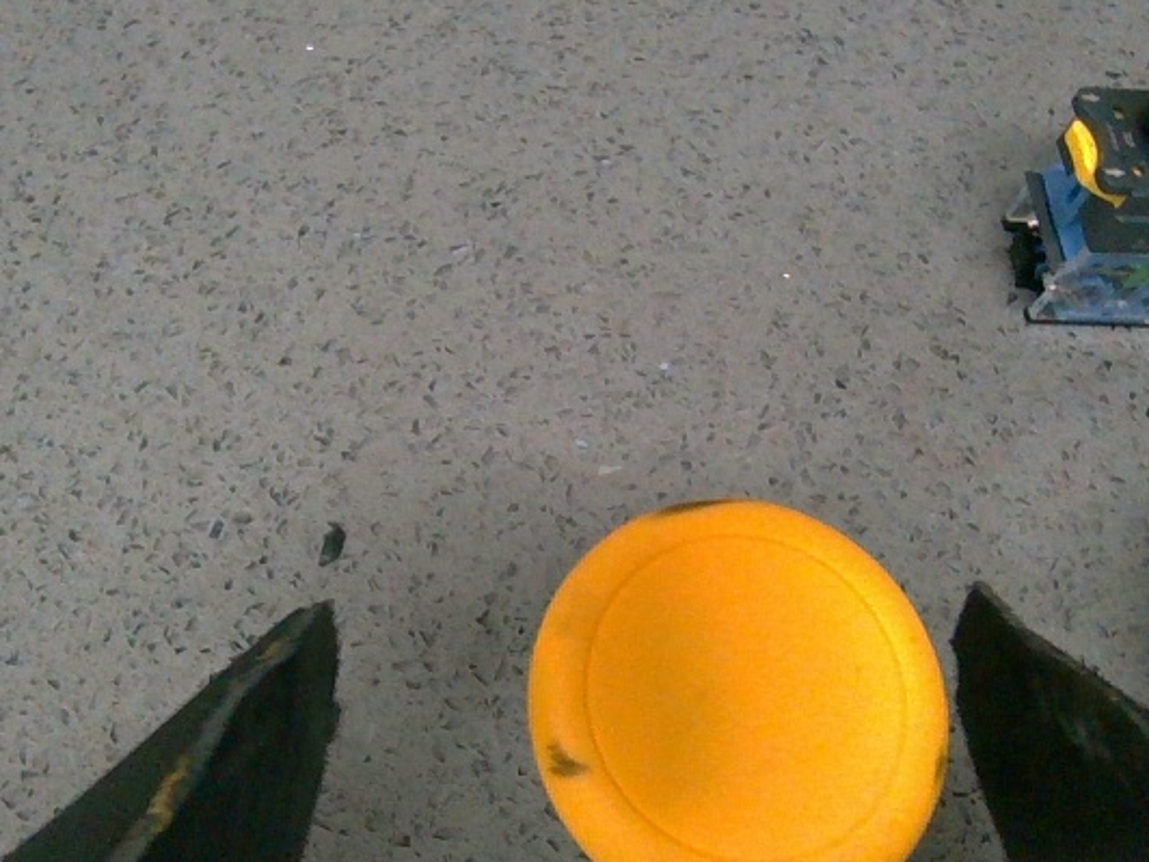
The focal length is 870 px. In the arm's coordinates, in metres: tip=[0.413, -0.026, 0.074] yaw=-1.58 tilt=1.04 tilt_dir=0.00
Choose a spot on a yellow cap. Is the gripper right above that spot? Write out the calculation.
Yellow cap: at (735, 718)
Spot straight below the gripper: (627, 624)
Offset right in the image ~ 0.007 m
Offset up in the image ~ -0.015 m
Image right, in the arm's axes = (cos(yaw), sin(yaw)) = (cos(-1.58), sin(-1.58)) = (-0.009, -1.000)
Image up, in the arm's axes = (-sin(yaw), cos(yaw)) = (1.000, -0.009)
Move = offset right * image right + offset up * image up = 0.007 * (-0.009, -1.000) + (-0.015) * (1.000, -0.009) = (-0.015, -0.007) m
Goal = tip + move = (0.413, -0.026) + (-0.015, -0.007) = (0.398, -0.033) m
Distance to move = sqrt((-0.015)**2 + (-0.007)**2) = 0.017 m
Lined up (within 0.02 m)? 0.017 < 0.02, so yes
